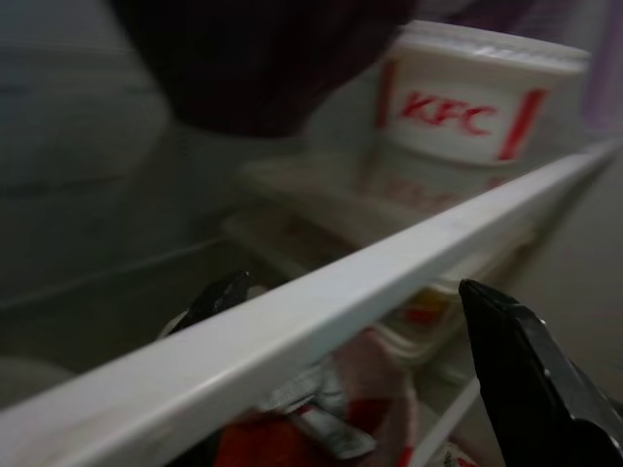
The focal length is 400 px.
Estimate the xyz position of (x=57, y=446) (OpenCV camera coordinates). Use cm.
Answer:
(-3.5, 2.9, 5.3)

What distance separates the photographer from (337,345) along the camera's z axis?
0.10 m

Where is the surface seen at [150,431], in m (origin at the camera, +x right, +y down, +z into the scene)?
(-0.024, 0.029, 0.057)

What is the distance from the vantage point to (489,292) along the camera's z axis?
0.10 meters

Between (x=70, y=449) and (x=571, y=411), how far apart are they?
0.246 ft

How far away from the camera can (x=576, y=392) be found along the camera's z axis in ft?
0.21

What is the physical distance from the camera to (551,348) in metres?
0.07

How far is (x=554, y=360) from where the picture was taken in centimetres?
7.0

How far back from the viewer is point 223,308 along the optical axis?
0.08 meters

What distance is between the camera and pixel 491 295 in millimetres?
97

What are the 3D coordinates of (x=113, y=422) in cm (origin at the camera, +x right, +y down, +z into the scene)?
(-2.9, 2.7, 5.5)

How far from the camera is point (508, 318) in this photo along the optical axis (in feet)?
0.26

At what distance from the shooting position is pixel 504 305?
0.287ft
